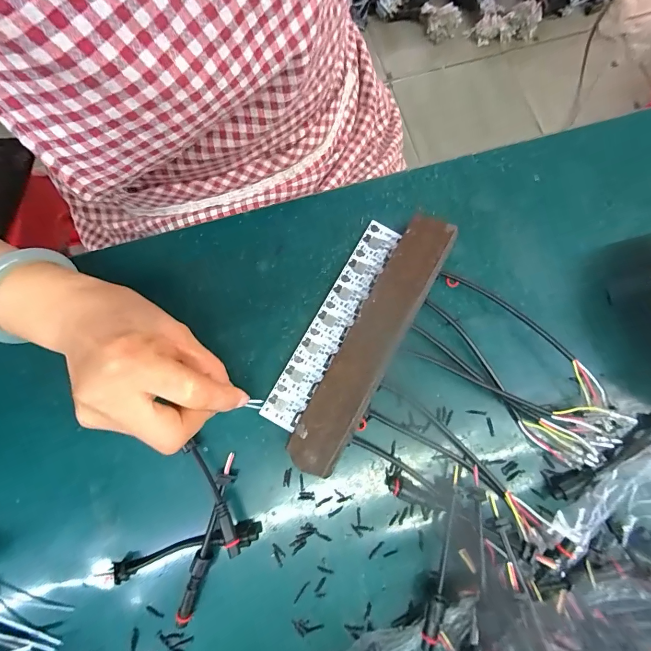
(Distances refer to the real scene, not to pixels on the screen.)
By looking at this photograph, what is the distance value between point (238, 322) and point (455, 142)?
1213mm

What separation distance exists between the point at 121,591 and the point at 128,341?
0.605ft

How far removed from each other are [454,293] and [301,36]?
0.197 meters

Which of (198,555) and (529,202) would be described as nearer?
(198,555)

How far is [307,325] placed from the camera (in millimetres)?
277

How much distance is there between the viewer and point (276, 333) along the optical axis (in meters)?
0.279

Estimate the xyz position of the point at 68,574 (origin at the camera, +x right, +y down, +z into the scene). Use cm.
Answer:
(-17.5, 17.0, 24.4)

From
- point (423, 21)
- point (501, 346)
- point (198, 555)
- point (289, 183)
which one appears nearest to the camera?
point (198, 555)

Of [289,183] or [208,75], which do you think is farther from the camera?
[289,183]

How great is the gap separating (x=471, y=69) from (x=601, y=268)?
1.279 meters

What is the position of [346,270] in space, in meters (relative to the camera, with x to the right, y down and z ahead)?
(0.017, -0.044, 0.285)

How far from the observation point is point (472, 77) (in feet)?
4.000

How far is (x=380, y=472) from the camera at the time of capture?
25.7cm

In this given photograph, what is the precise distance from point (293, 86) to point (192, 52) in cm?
7.7

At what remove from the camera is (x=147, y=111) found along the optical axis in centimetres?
17.5

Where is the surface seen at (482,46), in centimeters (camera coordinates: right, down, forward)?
(52.9, -93.9, 120.2)

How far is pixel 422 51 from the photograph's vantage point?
121.9 cm

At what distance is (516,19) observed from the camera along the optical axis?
3.775ft

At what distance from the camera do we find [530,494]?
0.252m

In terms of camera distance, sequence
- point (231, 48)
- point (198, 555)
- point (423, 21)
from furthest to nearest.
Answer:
point (423, 21) > point (198, 555) > point (231, 48)

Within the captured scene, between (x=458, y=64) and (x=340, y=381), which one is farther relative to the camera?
(x=458, y=64)

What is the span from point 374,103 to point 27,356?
48.9 cm

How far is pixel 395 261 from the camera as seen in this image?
0.883ft
